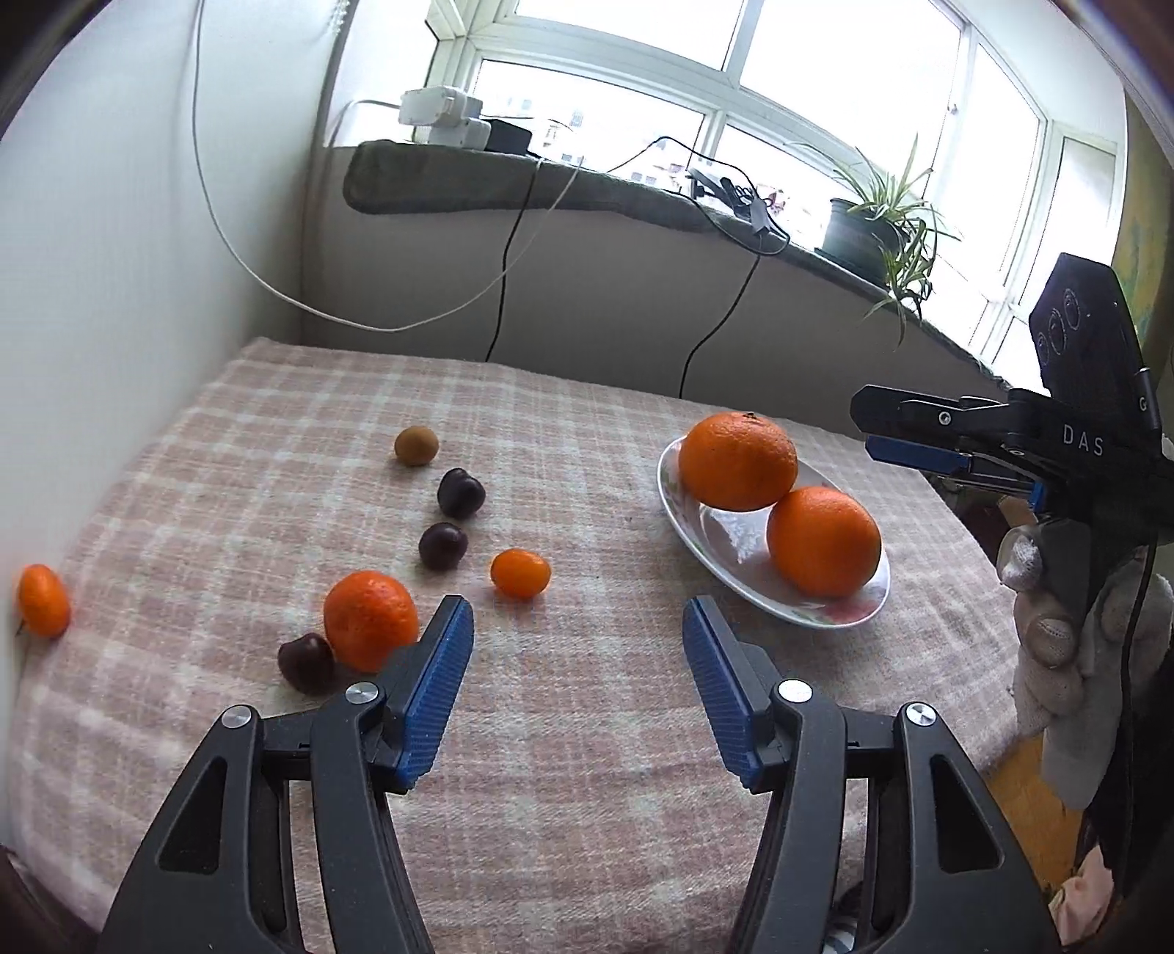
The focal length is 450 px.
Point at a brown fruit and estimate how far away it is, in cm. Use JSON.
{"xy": [417, 445], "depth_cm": 26.2}
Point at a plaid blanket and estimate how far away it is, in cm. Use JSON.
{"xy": [580, 813], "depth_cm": 13.7}
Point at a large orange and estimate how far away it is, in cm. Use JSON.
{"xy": [735, 461], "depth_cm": 24.2}
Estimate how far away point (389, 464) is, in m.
0.263
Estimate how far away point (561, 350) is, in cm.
51.2
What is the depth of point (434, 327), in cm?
47.5
